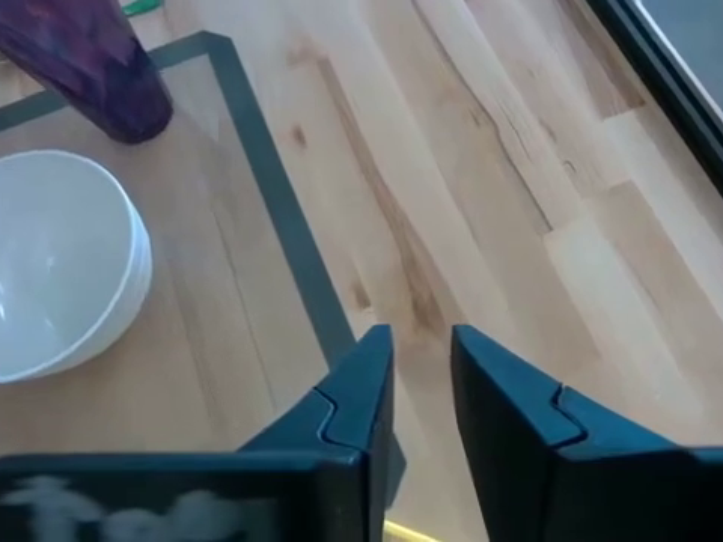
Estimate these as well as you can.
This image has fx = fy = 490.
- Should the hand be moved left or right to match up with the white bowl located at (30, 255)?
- left
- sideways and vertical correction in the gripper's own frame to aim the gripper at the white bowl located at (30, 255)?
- left: 26.3 centimetres, down: 5.7 centimetres
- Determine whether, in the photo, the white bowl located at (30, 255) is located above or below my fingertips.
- above
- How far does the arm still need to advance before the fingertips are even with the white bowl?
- about 23.1 centimetres
